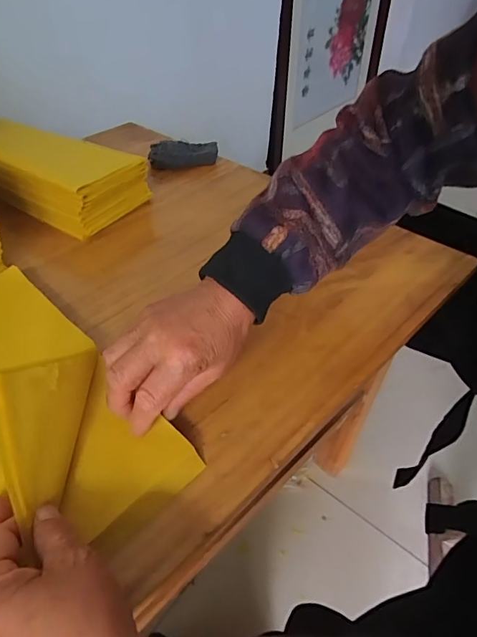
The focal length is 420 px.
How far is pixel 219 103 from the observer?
1.21 meters

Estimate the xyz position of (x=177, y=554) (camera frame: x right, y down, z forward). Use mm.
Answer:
(-41, 151, 271)

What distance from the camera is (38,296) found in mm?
409

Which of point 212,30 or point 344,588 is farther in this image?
point 212,30

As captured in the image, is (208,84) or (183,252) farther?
(208,84)

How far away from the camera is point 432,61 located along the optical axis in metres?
0.29

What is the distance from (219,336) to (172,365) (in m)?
0.04

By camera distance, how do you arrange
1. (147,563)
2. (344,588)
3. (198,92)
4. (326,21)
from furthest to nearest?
(326,21)
(198,92)
(344,588)
(147,563)

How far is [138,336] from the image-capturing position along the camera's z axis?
302mm

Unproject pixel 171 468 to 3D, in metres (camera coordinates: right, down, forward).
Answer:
(-0.049, 0.106, 0.296)

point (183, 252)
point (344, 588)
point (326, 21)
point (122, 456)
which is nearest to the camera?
point (122, 456)

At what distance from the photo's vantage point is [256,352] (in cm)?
39.3

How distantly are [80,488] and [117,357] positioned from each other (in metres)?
0.09

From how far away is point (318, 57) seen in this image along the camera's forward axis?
143.1 cm

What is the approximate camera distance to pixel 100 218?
50.9 centimetres

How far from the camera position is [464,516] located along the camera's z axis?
427mm

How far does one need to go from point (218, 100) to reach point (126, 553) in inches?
48.20

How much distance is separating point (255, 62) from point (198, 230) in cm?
90.4

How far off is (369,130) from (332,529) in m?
0.64

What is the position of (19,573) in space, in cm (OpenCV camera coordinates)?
(-11.0, 12.8, 20.0)

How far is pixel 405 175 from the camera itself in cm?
33.8

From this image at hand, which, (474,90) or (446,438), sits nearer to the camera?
(474,90)

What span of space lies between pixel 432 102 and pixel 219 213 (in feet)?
1.00
